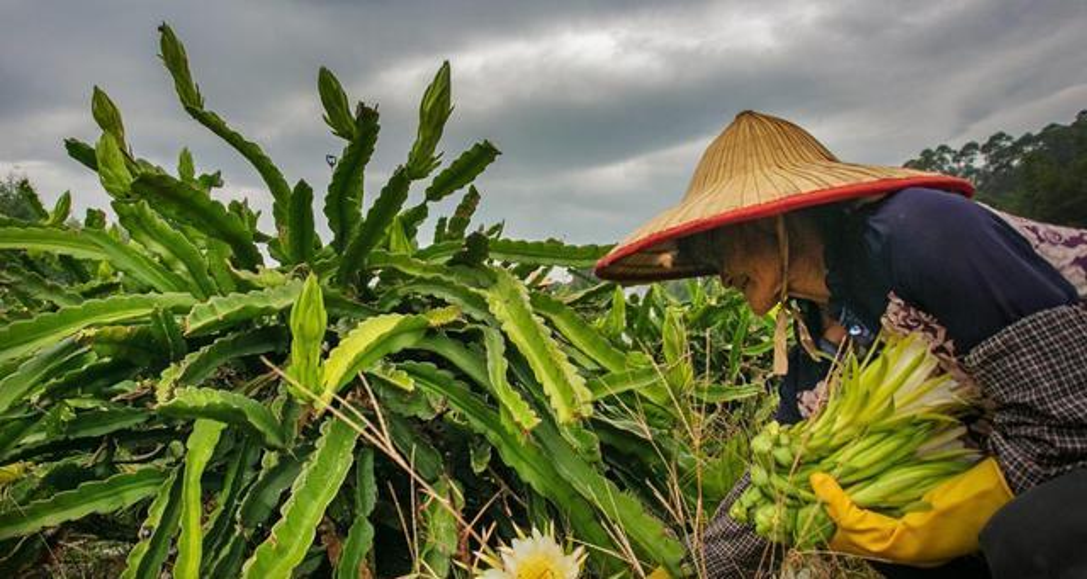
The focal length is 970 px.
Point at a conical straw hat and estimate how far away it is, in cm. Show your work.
Position in the image: (753, 192)
Opposite edges: (597, 264), (960, 179)
Apparent size = √((960 − 597)² + (264 − 179)²) = 373 px
Actual size ≈ 48.9 cm
Depth = focal length × actual size / apparent size = 970 × 48.9 / 373 = 127.2 cm
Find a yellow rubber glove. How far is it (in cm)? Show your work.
Position in the image: (919, 527)
Opposite edges: (834, 534), (1011, 498)
Apparent size = √((1011 − 834)² + (534 − 498)²) = 181 px
Actual size ≈ 19.8 cm
Depth = focal length × actual size / apparent size = 970 × 19.8 / 181 = 106.1 cm
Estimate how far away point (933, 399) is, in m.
1.107
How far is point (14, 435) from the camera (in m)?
1.357
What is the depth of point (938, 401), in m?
1.105
